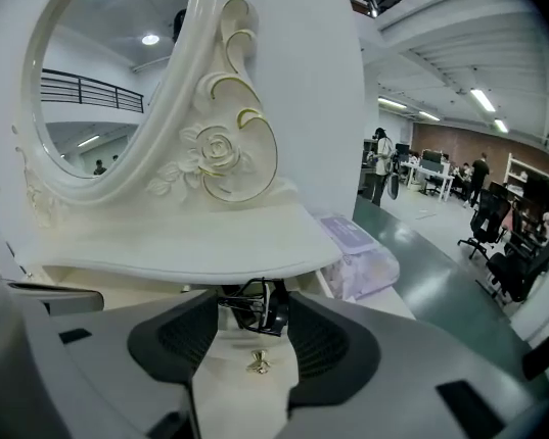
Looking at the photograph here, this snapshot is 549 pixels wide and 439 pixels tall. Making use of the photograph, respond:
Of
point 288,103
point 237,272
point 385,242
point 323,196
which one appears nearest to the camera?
point 237,272

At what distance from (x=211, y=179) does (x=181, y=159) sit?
5.3 cm

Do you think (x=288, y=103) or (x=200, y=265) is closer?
(x=200, y=265)

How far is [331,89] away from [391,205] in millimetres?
3208

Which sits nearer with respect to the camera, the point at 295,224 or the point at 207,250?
the point at 207,250

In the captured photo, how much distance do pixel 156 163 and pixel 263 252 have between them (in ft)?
0.65

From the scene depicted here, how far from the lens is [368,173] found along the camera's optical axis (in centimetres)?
301.8

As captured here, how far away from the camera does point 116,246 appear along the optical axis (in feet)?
0.49

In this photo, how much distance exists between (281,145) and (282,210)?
103 millimetres

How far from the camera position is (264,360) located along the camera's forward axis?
104 mm

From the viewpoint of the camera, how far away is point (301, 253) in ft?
0.52

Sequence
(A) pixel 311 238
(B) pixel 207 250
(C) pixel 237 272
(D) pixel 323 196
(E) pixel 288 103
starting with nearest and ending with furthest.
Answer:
(C) pixel 237 272, (B) pixel 207 250, (A) pixel 311 238, (E) pixel 288 103, (D) pixel 323 196

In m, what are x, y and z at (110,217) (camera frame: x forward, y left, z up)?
(0.198, 0.306, 0.002)

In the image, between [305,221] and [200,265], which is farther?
[305,221]

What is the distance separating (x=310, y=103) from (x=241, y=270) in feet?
0.86

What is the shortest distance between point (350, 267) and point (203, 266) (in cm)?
16.5

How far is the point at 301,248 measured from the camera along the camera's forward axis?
16.4 centimetres

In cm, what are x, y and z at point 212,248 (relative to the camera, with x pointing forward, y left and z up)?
(16.1, 6.9, -3.3)

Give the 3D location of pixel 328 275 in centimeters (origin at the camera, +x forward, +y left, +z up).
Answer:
(18.9, -7.0, -7.1)

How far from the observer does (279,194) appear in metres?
0.24

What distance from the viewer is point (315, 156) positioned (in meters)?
0.26

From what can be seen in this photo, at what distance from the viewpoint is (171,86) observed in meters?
0.13

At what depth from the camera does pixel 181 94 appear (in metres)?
0.14
